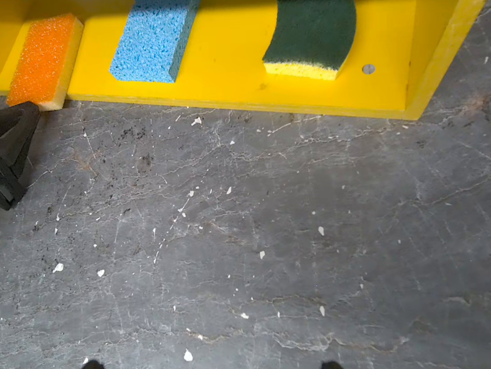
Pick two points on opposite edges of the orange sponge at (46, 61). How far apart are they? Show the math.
Real size ≈ 11.2 cm
Edge pixels: (35, 103), (59, 16)
Apparent size = √((59 − 35)² + (103 − 16)²) = 90 px
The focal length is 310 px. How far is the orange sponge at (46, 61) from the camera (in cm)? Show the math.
Depth = focal length × real size ÷ apparent size = 310 × 11.2 ÷ 90 = 38.6 cm
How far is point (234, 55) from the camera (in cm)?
30.4
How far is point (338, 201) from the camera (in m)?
0.25
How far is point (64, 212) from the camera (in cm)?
33.0
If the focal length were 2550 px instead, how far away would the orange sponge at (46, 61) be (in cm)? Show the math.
Depth = focal length × real size ÷ apparent size = 2550 × 11.2 ÷ 90 = 317.3 cm
